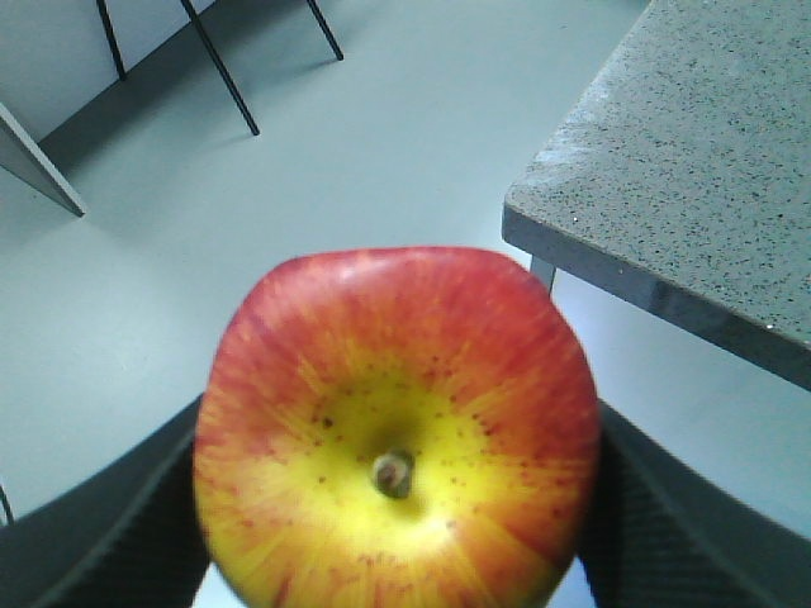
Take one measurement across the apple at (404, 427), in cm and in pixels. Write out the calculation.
True size ~ 6.0 cm
Endpoints: (197, 427), (597, 427)
Size in the image = 597 - 197 = 400 px
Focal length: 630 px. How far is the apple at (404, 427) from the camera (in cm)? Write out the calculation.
Distance from the camera = focal length * true size / size in the image = 630 * 6.0 / 400 = 9.4 cm
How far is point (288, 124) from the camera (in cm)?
165.5
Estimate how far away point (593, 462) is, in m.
0.094
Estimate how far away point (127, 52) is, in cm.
181.1
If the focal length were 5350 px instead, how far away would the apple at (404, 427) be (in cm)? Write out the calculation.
Distance from the camera = focal length * true size / size in the image = 5350 * 6.0 / 400 = 80.2 cm
